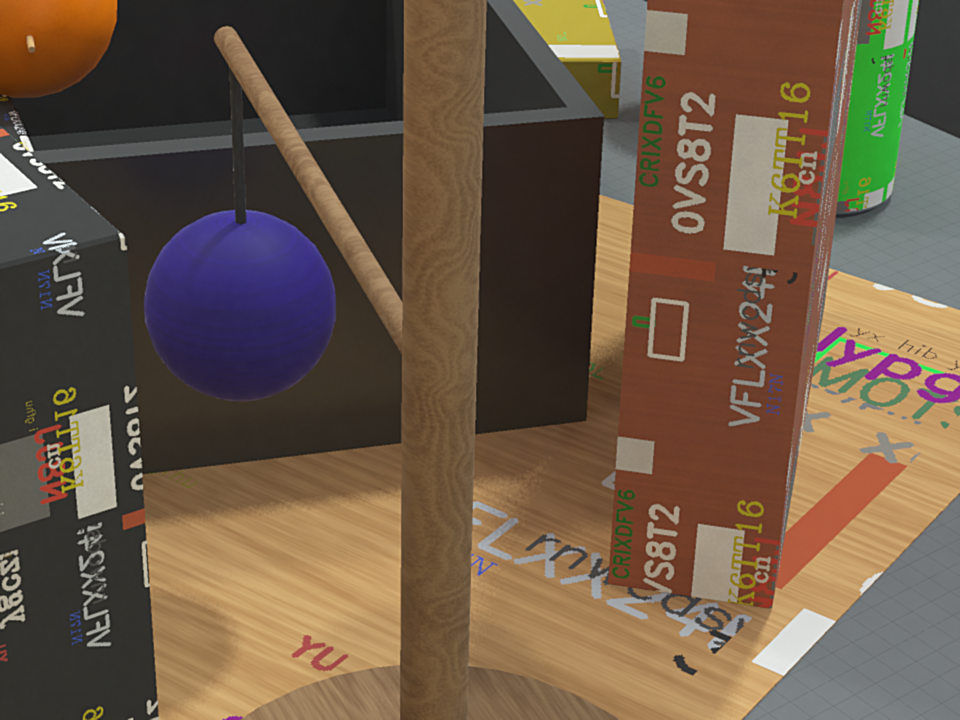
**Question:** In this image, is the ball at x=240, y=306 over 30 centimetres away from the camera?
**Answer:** yes

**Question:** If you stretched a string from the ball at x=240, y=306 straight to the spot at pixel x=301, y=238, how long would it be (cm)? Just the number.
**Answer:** 3.2

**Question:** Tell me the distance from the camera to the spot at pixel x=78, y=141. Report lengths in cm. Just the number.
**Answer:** 94.9

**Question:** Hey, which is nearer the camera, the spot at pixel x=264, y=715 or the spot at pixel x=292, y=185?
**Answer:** spot at pixel x=264, y=715

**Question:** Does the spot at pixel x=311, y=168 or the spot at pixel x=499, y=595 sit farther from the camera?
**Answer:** spot at pixel x=499, y=595

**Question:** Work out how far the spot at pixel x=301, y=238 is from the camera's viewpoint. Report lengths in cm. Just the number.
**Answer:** 60.7

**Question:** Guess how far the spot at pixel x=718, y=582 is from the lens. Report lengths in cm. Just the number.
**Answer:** 65.5

